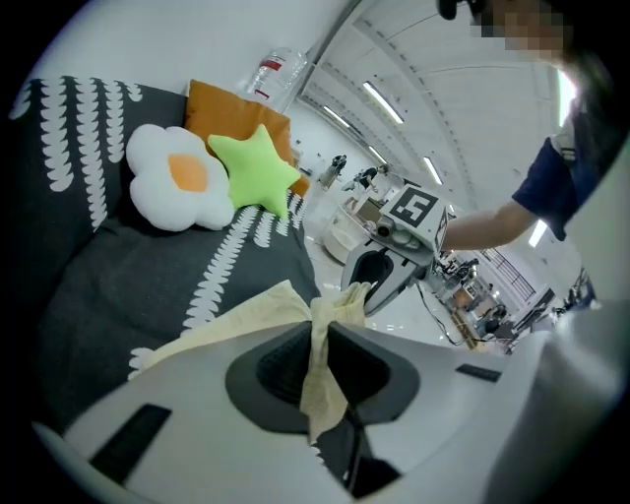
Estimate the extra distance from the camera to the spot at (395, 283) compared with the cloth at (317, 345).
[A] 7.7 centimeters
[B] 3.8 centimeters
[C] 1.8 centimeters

[A]

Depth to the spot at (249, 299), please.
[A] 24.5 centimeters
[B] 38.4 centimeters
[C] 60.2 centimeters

[A]

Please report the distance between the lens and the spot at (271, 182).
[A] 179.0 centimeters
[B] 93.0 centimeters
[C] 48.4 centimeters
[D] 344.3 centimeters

[C]

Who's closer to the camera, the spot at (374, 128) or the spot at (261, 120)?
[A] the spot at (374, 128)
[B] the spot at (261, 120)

[B]

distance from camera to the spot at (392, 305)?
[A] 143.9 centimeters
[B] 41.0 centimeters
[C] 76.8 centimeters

[A]

